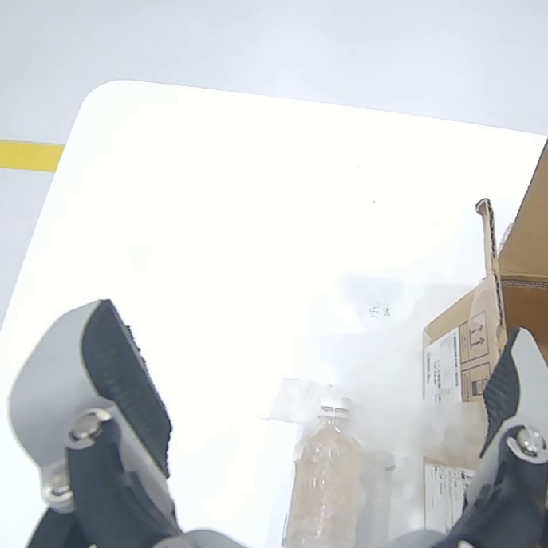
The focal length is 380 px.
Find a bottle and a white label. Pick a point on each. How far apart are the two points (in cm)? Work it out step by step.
Bottle: pixel (329, 457), depth ≈ 37.8 cm
White label: pixel (446, 483), depth ≈ 34.4 cm
Offset across the image ≈ 10.7 cm
Depth offset = 37.8 - 34.4 = 3.4 cm
Straight-line distance = sqrt(offset across the image^2 + depth offset^2) = sqrt(10.7^2 + 3.4^2) = 11.2 cm
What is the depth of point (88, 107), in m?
0.49
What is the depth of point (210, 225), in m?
0.45
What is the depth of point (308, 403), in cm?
39.9
